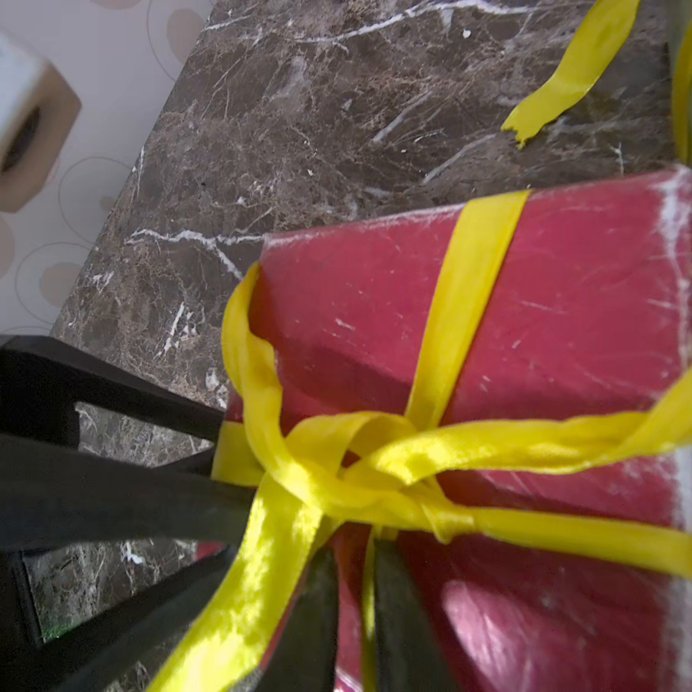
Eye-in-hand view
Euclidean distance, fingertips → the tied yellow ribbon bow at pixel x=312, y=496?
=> 0.9 inches
